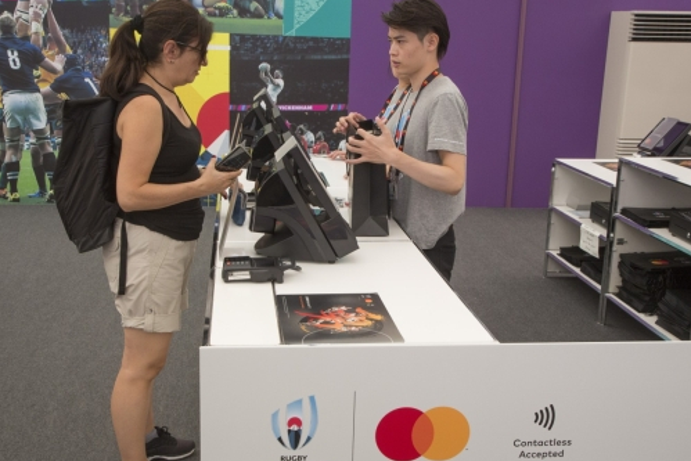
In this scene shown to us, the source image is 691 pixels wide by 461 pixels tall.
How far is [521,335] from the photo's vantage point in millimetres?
4166

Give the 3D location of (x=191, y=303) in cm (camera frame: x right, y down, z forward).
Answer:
(-83, 40, 446)

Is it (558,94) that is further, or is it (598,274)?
(558,94)

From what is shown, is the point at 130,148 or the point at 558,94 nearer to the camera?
the point at 130,148

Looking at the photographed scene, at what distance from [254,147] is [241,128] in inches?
17.5

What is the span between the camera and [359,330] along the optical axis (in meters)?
2.00

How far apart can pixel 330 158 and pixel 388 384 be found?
2326mm

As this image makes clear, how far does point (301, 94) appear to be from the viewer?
6603 mm

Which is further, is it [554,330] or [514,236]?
[514,236]

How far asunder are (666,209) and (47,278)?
343 centimetres

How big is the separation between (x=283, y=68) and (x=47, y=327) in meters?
3.19

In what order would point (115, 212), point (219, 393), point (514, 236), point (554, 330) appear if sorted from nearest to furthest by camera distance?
point (219, 393)
point (115, 212)
point (554, 330)
point (514, 236)

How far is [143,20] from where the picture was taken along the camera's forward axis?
87.2 inches

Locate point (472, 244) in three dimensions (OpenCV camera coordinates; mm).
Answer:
(903, 98, 5869)

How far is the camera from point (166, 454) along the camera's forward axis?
9.27 feet

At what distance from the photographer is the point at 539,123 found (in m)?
6.82

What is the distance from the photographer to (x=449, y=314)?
215 centimetres

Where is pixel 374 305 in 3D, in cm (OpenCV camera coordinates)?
(8, 20, 219)

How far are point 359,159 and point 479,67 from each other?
14.0ft

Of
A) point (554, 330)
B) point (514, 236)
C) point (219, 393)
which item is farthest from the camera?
point (514, 236)

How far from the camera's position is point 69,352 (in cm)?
377

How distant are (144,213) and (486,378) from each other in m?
1.02

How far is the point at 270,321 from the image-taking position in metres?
2.07
